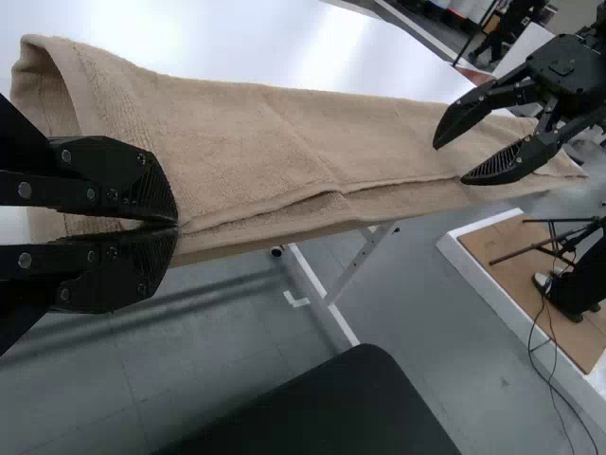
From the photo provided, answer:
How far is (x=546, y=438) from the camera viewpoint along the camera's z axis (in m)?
1.27

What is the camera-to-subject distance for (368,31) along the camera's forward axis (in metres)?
0.80

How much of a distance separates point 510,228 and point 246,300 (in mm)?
1604

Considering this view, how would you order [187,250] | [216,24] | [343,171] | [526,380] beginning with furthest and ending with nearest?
[526,380] → [216,24] → [343,171] → [187,250]

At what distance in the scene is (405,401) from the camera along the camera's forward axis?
754mm

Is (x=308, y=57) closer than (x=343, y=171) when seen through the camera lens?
No

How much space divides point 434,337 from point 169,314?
947 millimetres

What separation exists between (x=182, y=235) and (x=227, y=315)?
95.5cm

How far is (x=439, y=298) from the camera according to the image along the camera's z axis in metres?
1.56

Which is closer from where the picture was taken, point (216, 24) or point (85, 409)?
point (216, 24)

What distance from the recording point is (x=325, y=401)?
2.250 ft

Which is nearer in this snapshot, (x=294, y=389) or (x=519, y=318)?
(x=294, y=389)

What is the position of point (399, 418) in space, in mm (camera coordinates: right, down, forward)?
(188, 378, 718)

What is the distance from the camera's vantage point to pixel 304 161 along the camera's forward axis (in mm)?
299

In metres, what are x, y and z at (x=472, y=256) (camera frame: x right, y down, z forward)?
(0.785, 0.150, 1.704)

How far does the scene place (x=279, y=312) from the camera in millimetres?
1192

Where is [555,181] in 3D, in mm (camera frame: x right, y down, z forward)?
(402, -67, 586)

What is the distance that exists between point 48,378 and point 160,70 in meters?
0.82

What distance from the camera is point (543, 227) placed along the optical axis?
7.318 ft

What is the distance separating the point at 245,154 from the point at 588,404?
5.847 ft

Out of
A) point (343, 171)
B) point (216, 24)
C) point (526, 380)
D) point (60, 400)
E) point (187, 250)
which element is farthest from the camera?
point (526, 380)

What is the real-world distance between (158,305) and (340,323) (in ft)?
1.78

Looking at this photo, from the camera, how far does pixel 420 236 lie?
72.03 inches
